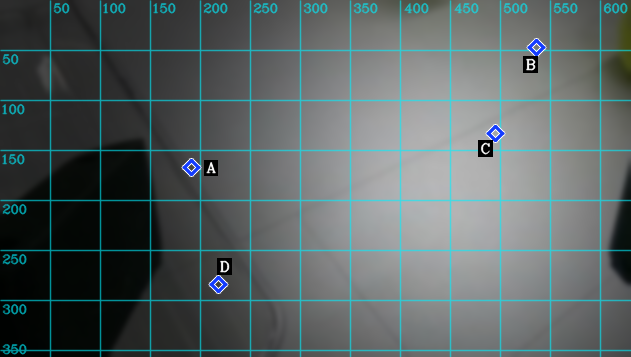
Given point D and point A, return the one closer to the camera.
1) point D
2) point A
1) point D
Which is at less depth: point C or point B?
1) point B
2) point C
2) point C
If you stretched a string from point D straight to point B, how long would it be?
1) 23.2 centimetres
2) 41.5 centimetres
1) 23.2 centimetres
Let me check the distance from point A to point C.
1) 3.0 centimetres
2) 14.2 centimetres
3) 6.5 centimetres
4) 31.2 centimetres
2) 14.2 centimetres
